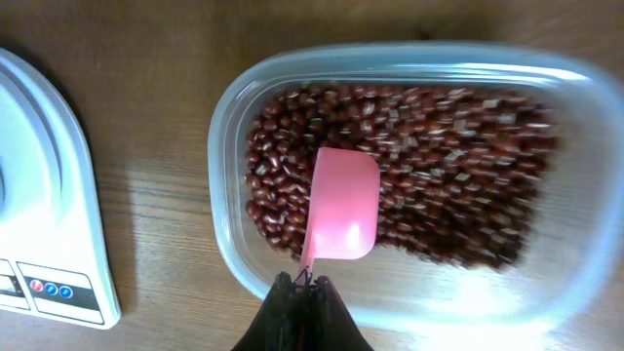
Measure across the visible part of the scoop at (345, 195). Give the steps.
Physical span ~ 4.2 cm
Edges: (336, 258), (352, 151)
Apparent span = sqrt((352 - 336)**2 + (258 - 151)**2) = 108 px
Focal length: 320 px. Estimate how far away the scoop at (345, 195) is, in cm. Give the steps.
Depth = focal length * physical span / apparent span = 320 * 4.2 / 108 = 12.4 cm
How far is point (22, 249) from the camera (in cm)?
24.5
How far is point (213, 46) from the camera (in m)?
0.199
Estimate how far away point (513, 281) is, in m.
0.204
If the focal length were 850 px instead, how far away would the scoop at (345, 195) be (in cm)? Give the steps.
Depth = focal length * physical span / apparent span = 850 * 4.2 / 108 = 33.1 cm
